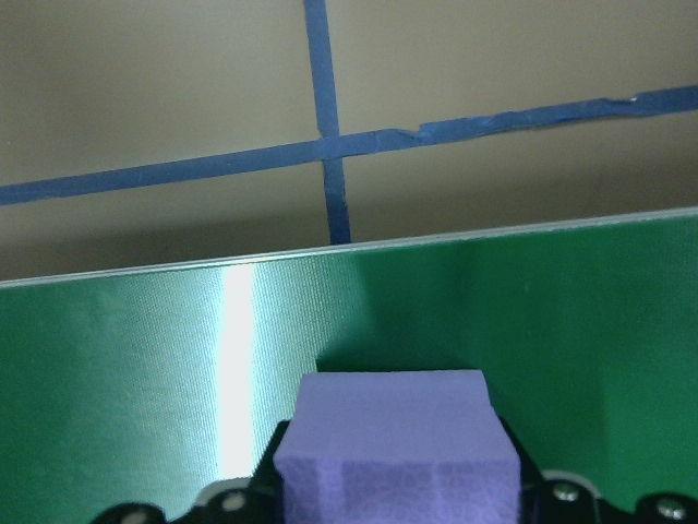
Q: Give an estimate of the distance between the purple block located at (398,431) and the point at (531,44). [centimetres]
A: 17.2cm.
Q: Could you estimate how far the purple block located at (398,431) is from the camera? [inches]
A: 5.4in.
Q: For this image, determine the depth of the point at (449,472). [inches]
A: 4.8in.
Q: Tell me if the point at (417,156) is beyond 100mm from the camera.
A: Yes.
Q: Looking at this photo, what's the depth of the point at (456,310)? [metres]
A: 0.168m.
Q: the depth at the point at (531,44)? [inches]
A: 8.5in.
